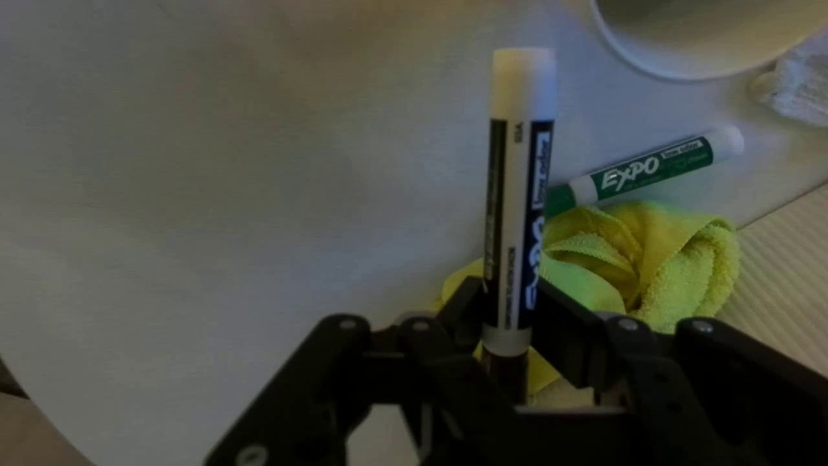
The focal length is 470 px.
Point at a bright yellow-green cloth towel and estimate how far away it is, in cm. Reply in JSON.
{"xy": [642, 256], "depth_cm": 27.1}
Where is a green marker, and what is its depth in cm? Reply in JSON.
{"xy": [711, 147], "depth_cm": 26.2}
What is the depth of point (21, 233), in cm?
26.5
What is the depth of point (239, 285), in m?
0.307
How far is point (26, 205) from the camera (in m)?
0.254
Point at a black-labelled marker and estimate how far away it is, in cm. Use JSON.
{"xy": [524, 89], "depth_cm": 11.8}
